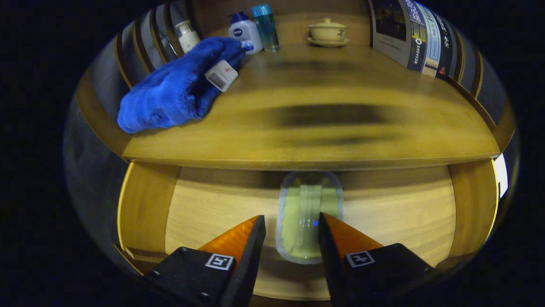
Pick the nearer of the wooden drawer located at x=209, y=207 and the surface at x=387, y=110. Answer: the surface at x=387, y=110
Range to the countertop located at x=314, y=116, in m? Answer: approx. 0.113 metres
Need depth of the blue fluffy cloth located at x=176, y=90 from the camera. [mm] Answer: approx. 110 millimetres
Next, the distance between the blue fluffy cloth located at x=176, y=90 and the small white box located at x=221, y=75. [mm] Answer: approx. 73 millimetres
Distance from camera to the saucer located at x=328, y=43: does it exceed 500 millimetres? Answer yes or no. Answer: no
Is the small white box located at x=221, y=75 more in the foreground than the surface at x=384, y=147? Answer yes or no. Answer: no
